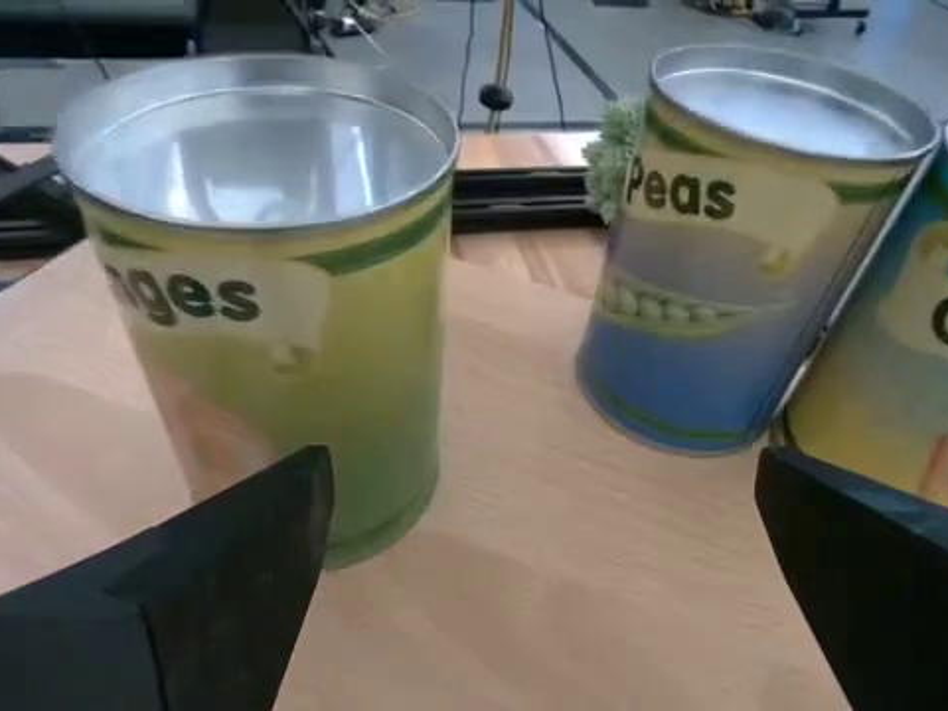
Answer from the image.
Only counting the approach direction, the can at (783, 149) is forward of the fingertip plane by 4.0 cm.
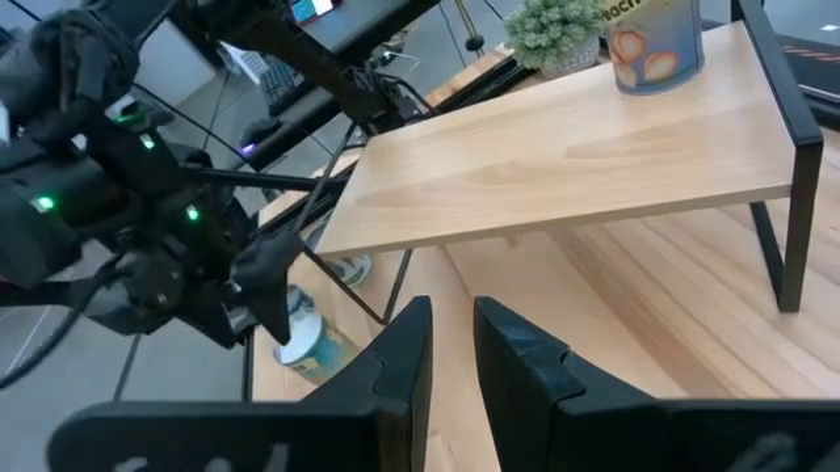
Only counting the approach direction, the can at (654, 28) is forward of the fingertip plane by 25.7 cm.
